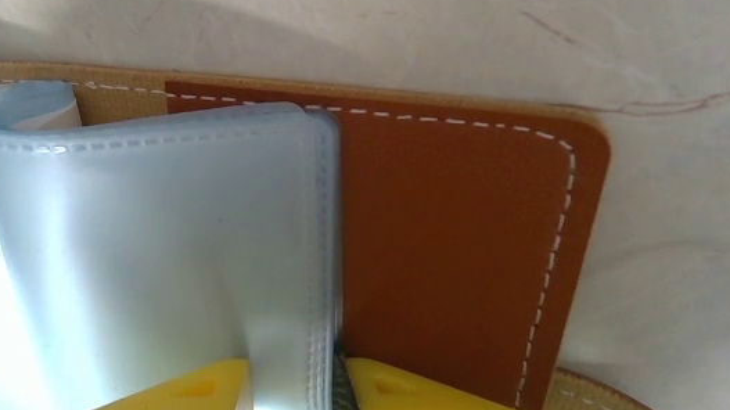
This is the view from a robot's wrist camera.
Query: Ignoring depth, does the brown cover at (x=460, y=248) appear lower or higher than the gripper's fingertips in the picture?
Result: higher
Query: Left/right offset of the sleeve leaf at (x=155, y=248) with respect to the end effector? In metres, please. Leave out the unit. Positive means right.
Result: -0.020
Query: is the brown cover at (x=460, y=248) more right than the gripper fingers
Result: yes
